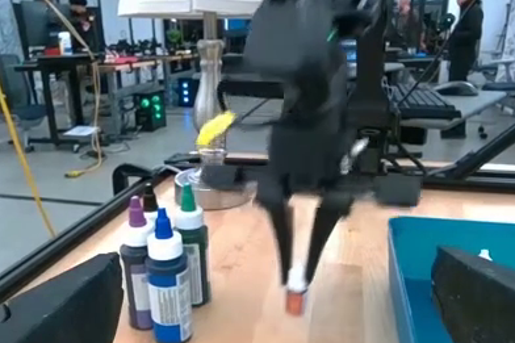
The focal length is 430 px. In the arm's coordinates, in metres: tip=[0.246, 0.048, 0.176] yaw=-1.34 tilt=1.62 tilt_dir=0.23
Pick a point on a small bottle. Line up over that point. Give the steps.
Small bottle: pixel (166, 262)
Spot straight below the gripper: below the image
Gap right in the image ~ -0.066 m
Gap up in the image ~ 0.201 m
Image right, in the arm's axes = (cos(yaw), sin(yaw)) = (cos(-1.34), sin(-1.34)) = (0.229, -0.973)
Image up, in the arm's axes = (-sin(yaw), cos(yaw)) = (0.973, 0.229)
Move = gap right * image right + gap up * image up = -0.066 * (0.229, -0.973) + 0.201 * (0.973, 0.229) = (0.180, 0.110) m
New position = tip + move = (0.246, 0.048) + (0.180, 0.110) = (0.426, 0.158) m
Length of the move = sqrt(0.180**2 + 0.110**2) = 0.211 m
Lined up before the move (within 0.02 m)? 0.211 >= 0.02, so no
